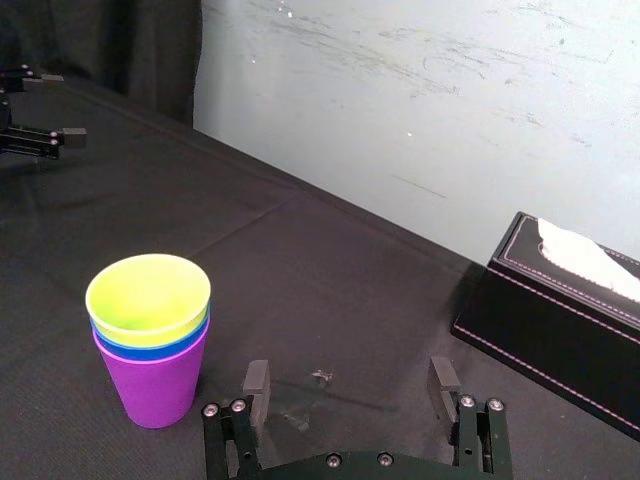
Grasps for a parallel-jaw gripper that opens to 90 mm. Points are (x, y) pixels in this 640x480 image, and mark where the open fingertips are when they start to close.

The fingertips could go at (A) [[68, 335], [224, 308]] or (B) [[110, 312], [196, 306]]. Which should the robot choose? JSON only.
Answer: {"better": "A", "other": "too_narrow"}

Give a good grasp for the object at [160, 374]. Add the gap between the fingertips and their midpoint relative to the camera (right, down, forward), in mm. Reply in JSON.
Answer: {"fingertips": [[70, 337], [225, 315]], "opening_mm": 84, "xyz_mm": [-99, 46, 228]}

